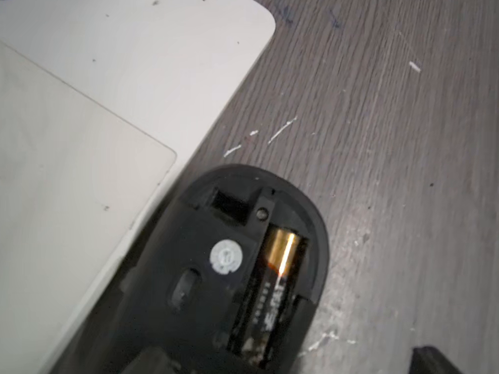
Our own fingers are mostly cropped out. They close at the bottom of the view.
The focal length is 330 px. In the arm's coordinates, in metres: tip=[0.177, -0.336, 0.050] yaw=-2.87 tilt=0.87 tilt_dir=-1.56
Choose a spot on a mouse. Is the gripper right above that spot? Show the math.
Mouse: at (236, 284)
Going straight down, the gripper lands at: (276, 364)
Error right in the image ~ -0.014 m
Error up in the image ~ 0.021 m
Image right, in the arm's axes = (cos(yaw), sin(yaw)) = (cos(-2.87), sin(-2.87)) = (-0.963, -0.268)
Image up, in the arm's axes = (-sin(yaw), cos(yaw)) = (0.268, -0.963)
Move = error right * image right + error up * image up = -0.014 * (-0.963, -0.268) + 0.021 * (0.268, -0.963) = (0.019, -0.016) m
New position = tip + move = (0.177, -0.336) + (0.019, -0.016) = (0.196, -0.352) m
Distance to move = sqrt(0.019**2 + (-0.016)**2) = 0.025 m
Lined up (within 0.02 m)? 0.025 >= 0.02, so no
